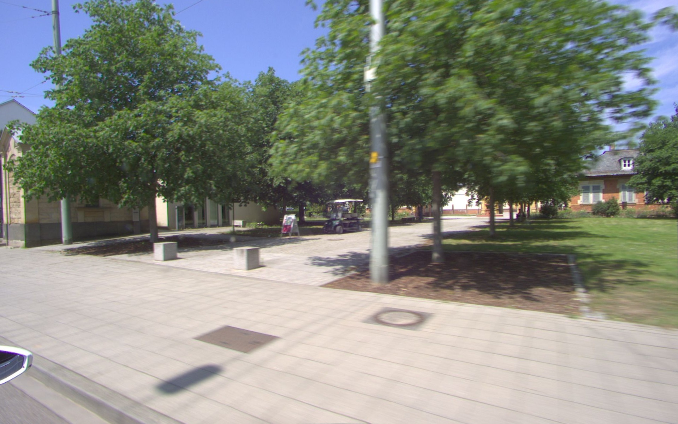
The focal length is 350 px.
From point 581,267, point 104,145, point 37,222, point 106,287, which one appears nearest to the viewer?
point 106,287

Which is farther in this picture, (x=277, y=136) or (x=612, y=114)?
(x=277, y=136)

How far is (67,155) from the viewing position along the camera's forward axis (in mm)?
11519

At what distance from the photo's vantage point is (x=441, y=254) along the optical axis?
807 centimetres

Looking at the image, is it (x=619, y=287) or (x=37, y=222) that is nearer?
(x=619, y=287)

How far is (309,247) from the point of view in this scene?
40.7 feet

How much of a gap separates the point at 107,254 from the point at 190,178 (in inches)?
149

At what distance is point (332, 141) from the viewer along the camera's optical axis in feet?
20.2

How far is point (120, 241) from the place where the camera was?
52.6 feet

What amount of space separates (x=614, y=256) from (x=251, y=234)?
15981 millimetres

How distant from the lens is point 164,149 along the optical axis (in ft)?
37.9

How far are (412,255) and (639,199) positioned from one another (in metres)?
42.3

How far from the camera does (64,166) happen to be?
10.9 meters

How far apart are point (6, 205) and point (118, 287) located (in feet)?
51.8

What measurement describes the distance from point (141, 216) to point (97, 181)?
8333 millimetres

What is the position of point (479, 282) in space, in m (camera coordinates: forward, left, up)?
(6.45, -2.60, -1.15)

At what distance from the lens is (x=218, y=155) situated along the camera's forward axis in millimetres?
13142

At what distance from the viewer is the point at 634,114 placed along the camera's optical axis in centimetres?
598

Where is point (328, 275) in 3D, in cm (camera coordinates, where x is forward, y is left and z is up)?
(754, 23, -118)

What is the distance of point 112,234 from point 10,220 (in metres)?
4.23

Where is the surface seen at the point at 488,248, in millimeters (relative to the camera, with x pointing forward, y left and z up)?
(11043, -4763, -933)

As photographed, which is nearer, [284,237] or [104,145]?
[104,145]

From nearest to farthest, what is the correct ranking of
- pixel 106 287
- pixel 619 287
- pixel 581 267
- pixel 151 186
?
pixel 619 287 < pixel 106 287 < pixel 581 267 < pixel 151 186
